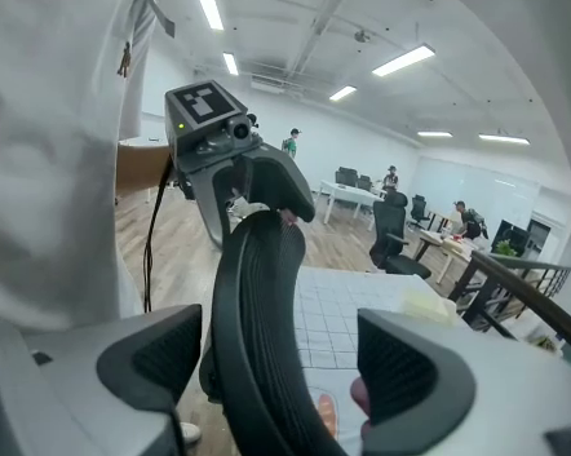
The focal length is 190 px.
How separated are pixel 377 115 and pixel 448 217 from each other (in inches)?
146.66

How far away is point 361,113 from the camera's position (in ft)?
17.158

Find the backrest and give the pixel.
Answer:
(259, 314)

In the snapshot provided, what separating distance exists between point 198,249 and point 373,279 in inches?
73.70

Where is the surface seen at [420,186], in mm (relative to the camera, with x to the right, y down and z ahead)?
(4536, -1318, 5732)

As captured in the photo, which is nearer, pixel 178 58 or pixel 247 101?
pixel 178 58

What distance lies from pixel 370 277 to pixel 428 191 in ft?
20.480

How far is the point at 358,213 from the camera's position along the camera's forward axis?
5210mm

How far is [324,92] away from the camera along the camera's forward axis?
4808mm

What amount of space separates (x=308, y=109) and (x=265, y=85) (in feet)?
4.649

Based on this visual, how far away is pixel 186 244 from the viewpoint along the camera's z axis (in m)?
2.135

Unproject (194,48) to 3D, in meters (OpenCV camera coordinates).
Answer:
(-2.200, -4.373, 3.343)

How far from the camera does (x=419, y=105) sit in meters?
4.315

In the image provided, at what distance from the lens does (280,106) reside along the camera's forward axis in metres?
5.069

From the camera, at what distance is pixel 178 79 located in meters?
3.905

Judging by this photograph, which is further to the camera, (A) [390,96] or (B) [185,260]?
(A) [390,96]

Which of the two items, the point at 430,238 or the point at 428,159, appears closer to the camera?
the point at 430,238

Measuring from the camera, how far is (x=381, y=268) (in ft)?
6.174
